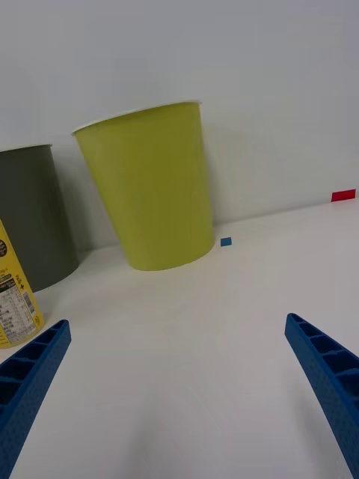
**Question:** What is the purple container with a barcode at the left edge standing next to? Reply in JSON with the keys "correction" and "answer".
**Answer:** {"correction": "The container with the barcode is yellow, not purple.", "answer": "a dark gray bin"}

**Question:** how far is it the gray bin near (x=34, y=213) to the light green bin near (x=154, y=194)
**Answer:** approx. 20.8 cm

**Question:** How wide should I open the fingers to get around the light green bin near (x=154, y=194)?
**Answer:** approx. 17.3 cm

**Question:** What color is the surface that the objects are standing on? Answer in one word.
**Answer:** White

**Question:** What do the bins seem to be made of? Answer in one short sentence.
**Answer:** They seem to be made of plastic.

